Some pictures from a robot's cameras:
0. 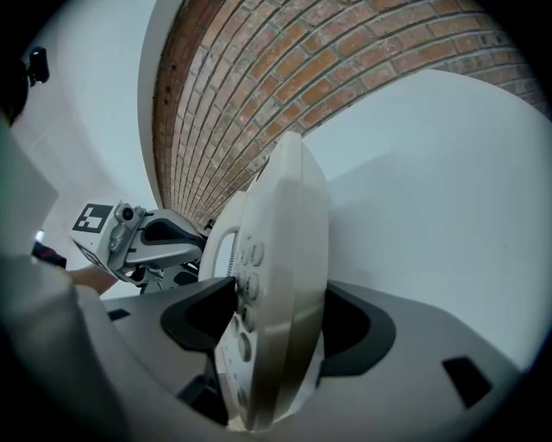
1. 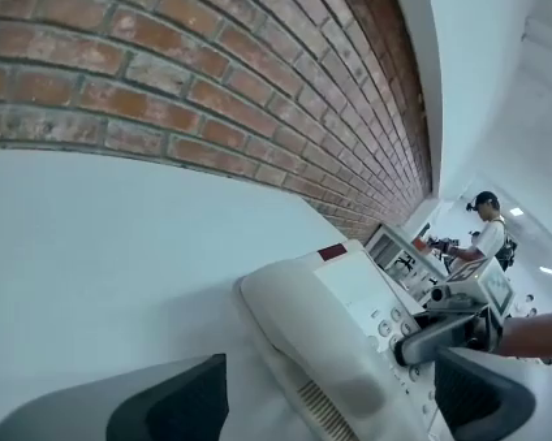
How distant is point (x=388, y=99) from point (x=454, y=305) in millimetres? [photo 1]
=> 802 millimetres
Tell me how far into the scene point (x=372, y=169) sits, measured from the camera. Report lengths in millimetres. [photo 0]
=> 188 millimetres
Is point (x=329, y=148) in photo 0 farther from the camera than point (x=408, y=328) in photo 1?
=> yes
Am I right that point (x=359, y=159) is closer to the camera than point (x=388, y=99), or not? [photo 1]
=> no
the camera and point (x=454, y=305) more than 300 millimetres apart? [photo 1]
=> no
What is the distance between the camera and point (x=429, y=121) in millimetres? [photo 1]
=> 823 millimetres
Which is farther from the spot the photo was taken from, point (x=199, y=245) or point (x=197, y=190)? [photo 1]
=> point (x=197, y=190)
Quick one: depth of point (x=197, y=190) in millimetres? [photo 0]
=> 1015 millimetres
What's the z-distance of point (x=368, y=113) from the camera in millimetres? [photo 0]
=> 225 millimetres
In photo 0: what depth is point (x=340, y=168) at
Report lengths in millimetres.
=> 250 millimetres
